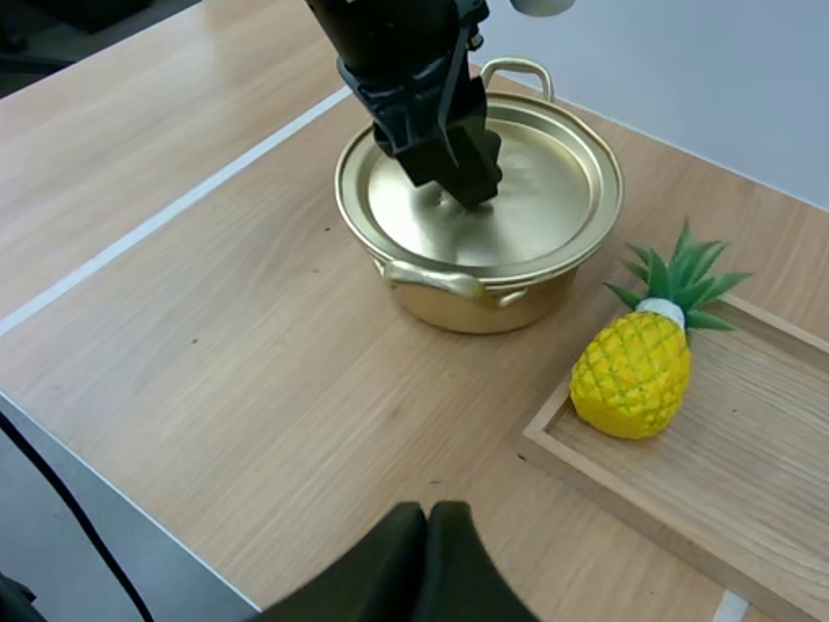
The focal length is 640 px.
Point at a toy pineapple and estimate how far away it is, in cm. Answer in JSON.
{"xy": [630, 379], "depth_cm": 31.0}
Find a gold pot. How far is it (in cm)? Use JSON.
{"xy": [485, 270], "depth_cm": 33.5}
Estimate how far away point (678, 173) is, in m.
0.503
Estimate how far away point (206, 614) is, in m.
0.950
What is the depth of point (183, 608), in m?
0.956
